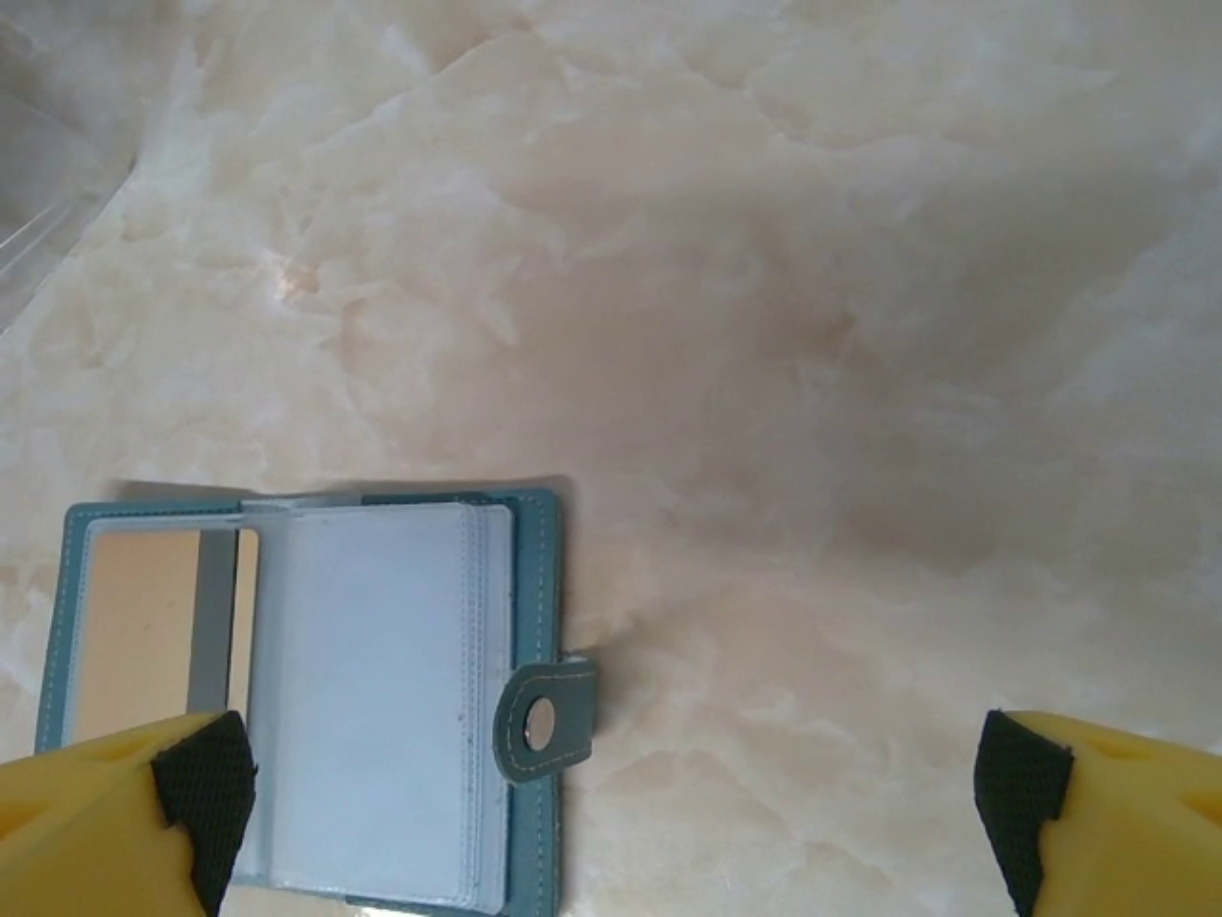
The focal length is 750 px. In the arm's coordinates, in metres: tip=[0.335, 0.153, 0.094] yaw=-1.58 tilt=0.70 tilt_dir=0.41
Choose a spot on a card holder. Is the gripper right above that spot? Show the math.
Card holder: pixel (485, 545)
Going straight down, the gripper lands at: (732, 682)
Gap right in the picture ≈ -0.058 m
Gap up in the picture ≈ 0.032 m
Picture right, in the arm's axes = (cos(yaw), sin(yaw)) = (cos(-1.58), sin(-1.58)) = (-0.009, -1.000)
Picture up, in the arm's axes = (-sin(yaw), cos(yaw)) = (1.000, -0.009)
Move = gap right × picture right + gap up × picture up = -0.058 × (-0.009, -1.000) + 0.032 × (1.000, -0.009) = (0.033, 0.058) m
New position = tip + move = (0.335, 0.153) + (0.033, 0.058) = (0.368, 0.211) m
Distance to move = √(0.033² + 0.058²) = 0.067 m
Lined up (within 0.02 m)? 0.067 ≥ 0.02, so no
